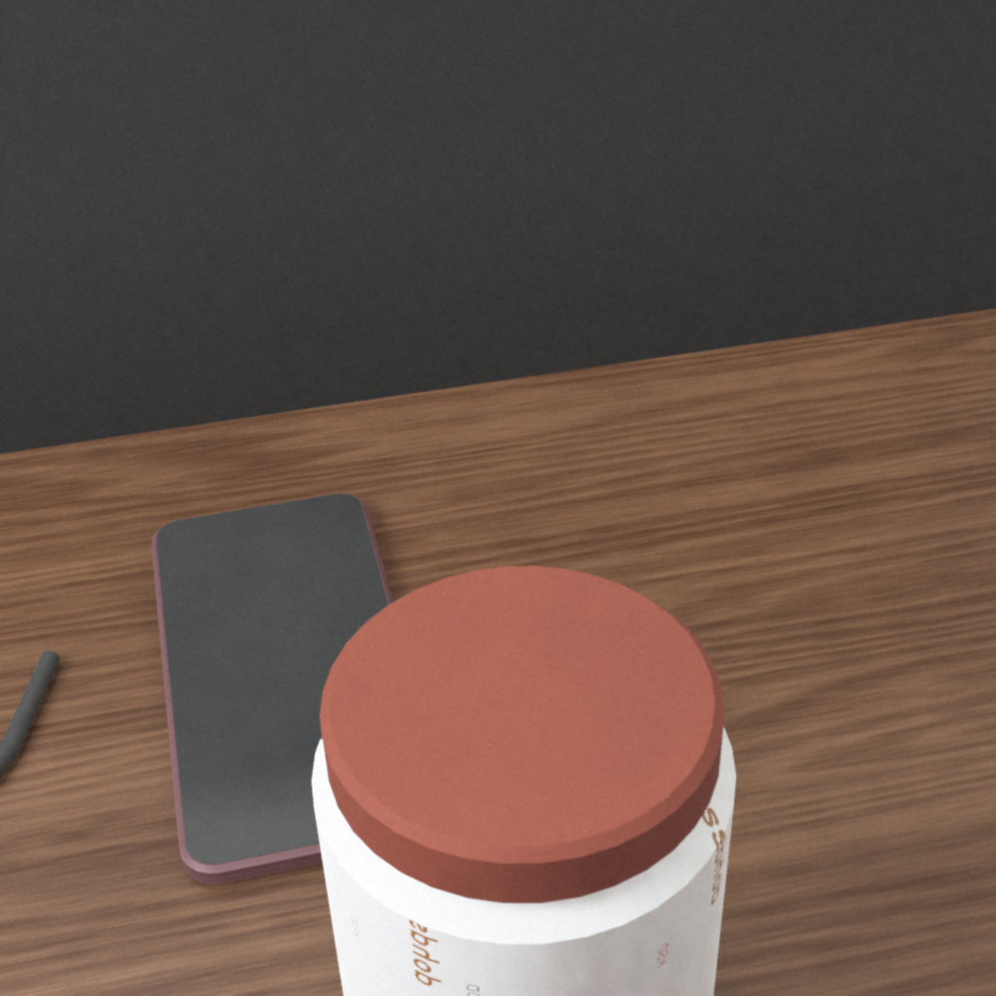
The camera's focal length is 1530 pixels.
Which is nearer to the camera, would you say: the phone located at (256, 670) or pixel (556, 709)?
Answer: pixel (556, 709)
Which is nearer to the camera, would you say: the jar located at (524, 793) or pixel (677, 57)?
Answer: jar located at (524, 793)
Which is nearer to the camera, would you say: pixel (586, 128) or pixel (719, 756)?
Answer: pixel (719, 756)
